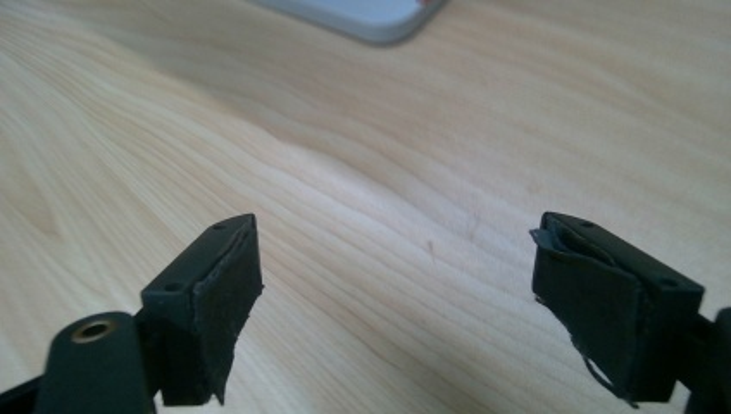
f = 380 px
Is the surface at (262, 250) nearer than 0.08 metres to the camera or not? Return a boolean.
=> false
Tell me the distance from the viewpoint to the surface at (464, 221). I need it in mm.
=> 161 millimetres
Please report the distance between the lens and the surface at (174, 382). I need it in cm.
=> 6.6 centimetres
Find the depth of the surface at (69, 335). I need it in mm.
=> 59 millimetres
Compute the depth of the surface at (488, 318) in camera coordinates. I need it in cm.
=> 14.0 centimetres
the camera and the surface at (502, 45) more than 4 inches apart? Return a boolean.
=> true
